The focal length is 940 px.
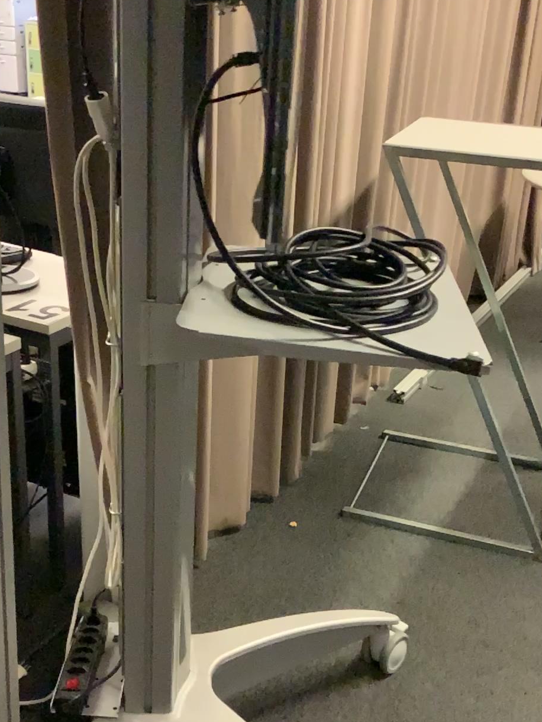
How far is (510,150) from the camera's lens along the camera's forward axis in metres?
2.47

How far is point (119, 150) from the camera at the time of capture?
4.33 ft

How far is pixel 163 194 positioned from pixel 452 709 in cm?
137

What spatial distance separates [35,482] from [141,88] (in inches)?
54.1

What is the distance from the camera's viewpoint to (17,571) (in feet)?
7.83

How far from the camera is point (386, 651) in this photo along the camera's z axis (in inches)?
85.5

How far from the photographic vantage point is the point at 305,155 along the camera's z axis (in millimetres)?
2637

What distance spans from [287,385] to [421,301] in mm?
1513

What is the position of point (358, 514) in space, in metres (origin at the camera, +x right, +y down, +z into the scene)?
(0.27, 0.46, 2.84)

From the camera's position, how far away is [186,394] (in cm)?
148

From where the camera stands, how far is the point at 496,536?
2755 mm

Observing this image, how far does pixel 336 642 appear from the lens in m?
2.09

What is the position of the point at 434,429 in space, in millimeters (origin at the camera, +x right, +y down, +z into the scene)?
(579, 244, 3345)

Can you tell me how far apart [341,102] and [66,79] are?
1293mm

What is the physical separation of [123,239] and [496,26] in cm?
325

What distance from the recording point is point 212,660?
1847 millimetres

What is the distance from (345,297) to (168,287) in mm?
264

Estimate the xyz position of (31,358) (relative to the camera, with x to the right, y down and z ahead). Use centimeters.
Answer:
(-52, 0, 202)
